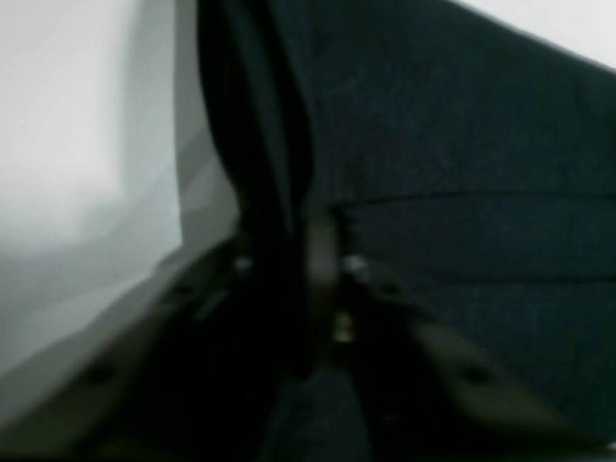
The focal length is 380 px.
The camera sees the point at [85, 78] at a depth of 105 mm.
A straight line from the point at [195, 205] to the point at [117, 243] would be 25 mm long.
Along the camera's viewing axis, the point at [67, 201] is 102 mm out.
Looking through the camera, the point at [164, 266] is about 113 mm away.
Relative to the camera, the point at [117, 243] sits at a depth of 108 mm.
